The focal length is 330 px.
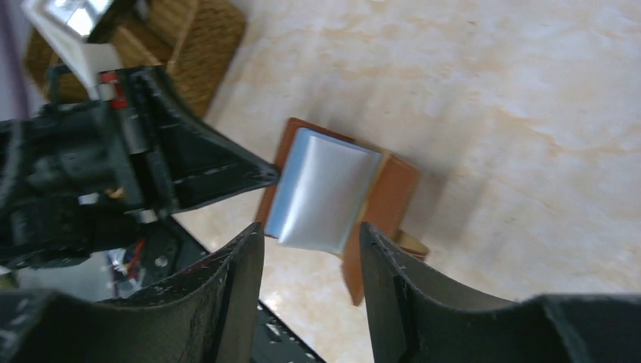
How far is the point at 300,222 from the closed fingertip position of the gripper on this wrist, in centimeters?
11.5

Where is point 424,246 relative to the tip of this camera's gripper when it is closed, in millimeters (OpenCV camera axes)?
(80, 26, 90)

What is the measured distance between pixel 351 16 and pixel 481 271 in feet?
0.776

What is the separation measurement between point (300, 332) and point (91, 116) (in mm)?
254

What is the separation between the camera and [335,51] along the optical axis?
29.7 cm

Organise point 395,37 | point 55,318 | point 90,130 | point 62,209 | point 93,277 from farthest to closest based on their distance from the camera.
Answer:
point 93,277 > point 62,209 > point 395,37 > point 90,130 > point 55,318

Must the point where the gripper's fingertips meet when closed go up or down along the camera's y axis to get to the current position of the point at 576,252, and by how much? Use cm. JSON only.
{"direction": "down", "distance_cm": 2.4}

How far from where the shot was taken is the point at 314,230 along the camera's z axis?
10.55 inches

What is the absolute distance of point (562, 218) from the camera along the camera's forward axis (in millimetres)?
212

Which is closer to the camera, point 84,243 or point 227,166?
point 227,166

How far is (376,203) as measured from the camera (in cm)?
25.2

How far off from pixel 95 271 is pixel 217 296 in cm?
55.9

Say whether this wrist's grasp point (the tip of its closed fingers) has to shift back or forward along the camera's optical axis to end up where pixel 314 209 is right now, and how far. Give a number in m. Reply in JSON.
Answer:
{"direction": "forward", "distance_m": 0.114}

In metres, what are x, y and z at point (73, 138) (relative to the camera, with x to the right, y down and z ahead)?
(-0.153, -0.028, 0.200)

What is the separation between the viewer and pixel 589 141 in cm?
20.4

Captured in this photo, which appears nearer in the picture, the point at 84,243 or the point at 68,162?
the point at 68,162

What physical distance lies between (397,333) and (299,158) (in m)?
0.192

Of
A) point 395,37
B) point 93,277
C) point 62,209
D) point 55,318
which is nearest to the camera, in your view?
point 55,318

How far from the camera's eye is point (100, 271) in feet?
1.652

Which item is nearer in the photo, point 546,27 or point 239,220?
point 546,27

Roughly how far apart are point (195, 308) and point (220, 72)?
343mm

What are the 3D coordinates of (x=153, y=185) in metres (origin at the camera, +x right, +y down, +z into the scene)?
(-0.111, 0.001, 0.217)

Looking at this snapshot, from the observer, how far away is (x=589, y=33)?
20.4 cm

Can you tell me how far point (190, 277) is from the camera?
8.4 centimetres

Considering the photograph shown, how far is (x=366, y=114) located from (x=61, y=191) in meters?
0.230

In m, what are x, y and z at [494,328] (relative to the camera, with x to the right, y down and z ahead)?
(0.023, 0.019, 0.042)

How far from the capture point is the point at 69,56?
0.611 ft
